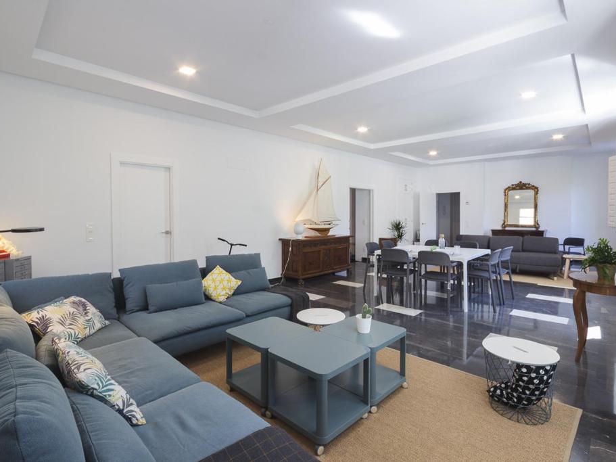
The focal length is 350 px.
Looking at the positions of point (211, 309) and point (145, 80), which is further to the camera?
point (145, 80)

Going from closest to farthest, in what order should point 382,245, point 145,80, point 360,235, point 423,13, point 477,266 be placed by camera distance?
1. point 423,13
2. point 145,80
3. point 477,266
4. point 382,245
5. point 360,235

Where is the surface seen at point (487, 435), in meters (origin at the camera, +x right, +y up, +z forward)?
(1.08, -1.24, 2.11)

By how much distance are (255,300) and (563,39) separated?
3.64 meters

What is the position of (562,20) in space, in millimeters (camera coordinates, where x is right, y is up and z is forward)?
(1954, 1618, 2680)

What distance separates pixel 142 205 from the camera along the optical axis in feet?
15.6

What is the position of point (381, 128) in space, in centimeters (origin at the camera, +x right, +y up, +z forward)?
(133, 187, 635)

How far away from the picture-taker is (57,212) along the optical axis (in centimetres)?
399

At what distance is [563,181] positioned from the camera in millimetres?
8755

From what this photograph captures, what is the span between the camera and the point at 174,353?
286cm

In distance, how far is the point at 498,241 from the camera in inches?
310

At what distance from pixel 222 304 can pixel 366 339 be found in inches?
64.2

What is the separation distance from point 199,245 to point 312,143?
126 inches

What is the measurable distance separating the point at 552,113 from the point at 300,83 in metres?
4.22

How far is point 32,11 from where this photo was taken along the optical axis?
2.53 m

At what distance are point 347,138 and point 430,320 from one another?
4118mm

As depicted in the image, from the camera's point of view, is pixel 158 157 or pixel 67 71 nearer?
pixel 67 71

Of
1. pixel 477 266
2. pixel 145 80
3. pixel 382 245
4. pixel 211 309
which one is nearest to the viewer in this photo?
pixel 211 309

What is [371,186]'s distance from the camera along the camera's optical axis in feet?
29.0

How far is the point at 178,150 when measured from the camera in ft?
16.6

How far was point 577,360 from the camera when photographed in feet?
10.2

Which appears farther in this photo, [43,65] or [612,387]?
[43,65]

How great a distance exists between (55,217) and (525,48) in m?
5.09
